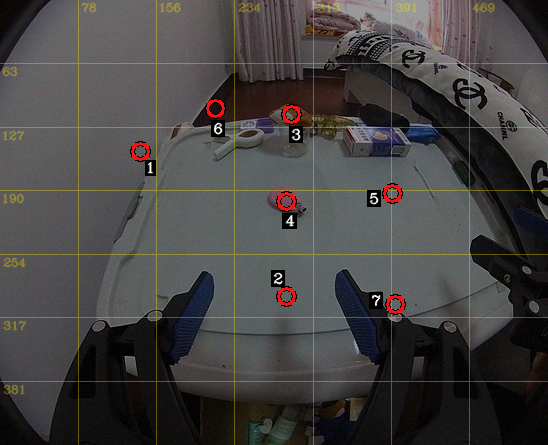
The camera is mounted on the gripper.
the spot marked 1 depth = 60.9 cm.
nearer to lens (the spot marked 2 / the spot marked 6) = The spot marked 2.
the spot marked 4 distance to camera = 26.3 cm.
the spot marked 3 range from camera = 28.1 cm.
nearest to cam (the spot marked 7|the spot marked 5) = The spot marked 7.
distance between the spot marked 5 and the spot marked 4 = 15.7 cm.
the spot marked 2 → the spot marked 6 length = 148.5 cm.
